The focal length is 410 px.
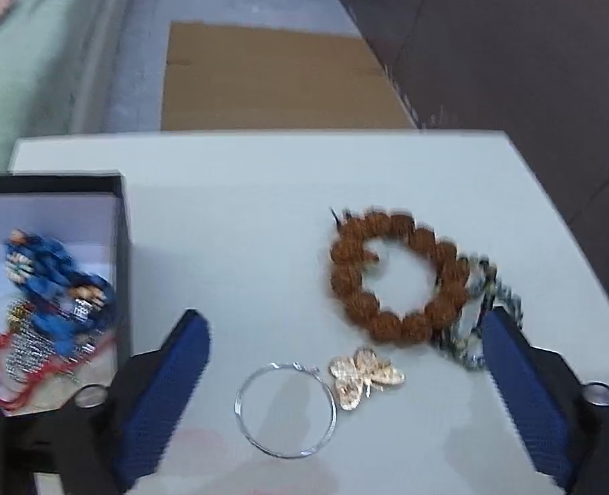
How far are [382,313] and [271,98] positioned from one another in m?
0.92

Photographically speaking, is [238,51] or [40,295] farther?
[238,51]

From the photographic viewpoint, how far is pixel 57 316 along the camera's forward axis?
17.0 centimetres

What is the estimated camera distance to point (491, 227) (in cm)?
30.5

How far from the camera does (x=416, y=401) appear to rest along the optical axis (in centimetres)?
21.7

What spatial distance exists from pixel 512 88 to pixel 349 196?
69.3cm

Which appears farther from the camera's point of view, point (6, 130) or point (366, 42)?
point (366, 42)

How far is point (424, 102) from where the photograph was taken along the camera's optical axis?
106.3 cm

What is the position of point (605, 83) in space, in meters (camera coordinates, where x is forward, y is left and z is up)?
(0.537, -0.528, 0.279)

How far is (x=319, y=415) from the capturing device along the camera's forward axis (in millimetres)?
202

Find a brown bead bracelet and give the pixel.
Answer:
(390, 281)

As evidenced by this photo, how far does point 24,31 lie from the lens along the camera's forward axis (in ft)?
1.06

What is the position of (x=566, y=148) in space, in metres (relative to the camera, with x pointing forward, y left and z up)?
(0.651, -0.497, 0.179)

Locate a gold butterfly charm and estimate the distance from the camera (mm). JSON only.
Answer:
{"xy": [367, 375], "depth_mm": 219}

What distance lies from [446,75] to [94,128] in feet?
2.76

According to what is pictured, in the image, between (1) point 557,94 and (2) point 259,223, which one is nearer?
(2) point 259,223

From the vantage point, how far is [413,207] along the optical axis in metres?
0.30

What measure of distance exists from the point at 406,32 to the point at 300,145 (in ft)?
3.33

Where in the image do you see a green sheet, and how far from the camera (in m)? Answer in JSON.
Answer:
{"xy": [9, 97], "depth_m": 0.273}

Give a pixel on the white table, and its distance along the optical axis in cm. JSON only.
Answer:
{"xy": [277, 191], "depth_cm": 27.6}

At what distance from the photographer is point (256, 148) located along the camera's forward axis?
0.962 feet
